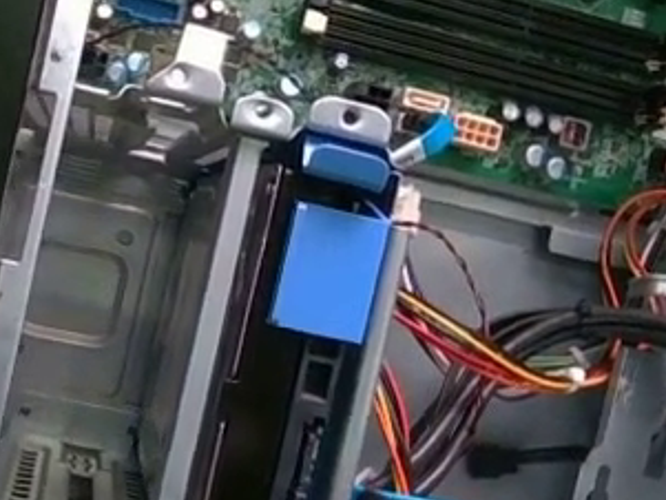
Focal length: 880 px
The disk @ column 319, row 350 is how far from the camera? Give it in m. 0.188 meters.
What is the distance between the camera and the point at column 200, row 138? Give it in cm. 22.6 centimeters.
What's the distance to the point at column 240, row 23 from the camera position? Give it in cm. 31.6 centimeters.
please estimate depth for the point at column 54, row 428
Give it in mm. 318 millimeters.
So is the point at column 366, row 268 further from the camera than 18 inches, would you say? No.
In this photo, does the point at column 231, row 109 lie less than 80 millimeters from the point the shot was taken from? No.
